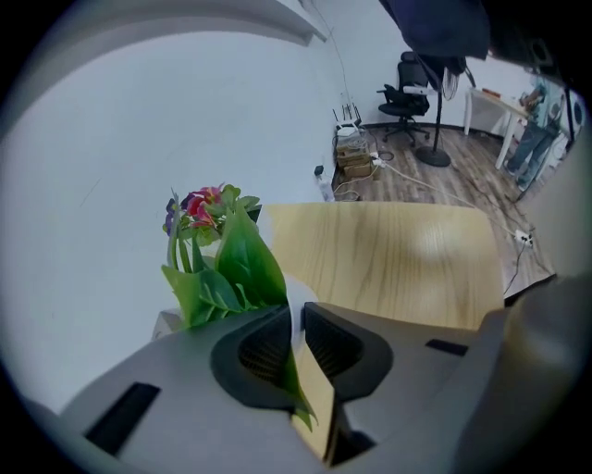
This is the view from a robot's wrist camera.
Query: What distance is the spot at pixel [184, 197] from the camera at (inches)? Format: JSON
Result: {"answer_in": 11}
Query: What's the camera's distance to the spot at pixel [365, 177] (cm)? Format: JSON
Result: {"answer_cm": 126}
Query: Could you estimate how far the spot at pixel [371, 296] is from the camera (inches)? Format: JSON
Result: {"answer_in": 7}
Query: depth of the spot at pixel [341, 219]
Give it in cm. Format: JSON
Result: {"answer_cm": 24}
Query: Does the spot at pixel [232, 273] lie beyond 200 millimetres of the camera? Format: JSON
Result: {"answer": false}
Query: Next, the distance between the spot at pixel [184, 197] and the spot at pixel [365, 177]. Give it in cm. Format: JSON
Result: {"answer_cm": 147}
